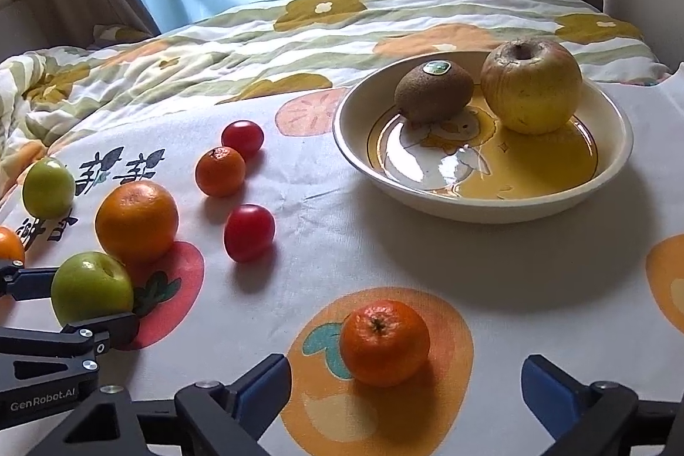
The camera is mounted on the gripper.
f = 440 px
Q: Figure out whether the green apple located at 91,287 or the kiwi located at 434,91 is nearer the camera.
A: green apple
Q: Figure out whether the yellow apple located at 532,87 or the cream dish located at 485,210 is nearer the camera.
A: cream dish
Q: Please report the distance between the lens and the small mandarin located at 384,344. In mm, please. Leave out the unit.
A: 176
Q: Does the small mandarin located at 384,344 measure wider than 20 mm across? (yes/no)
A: Yes
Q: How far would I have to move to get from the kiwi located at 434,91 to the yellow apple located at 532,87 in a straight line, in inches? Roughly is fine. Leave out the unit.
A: 3
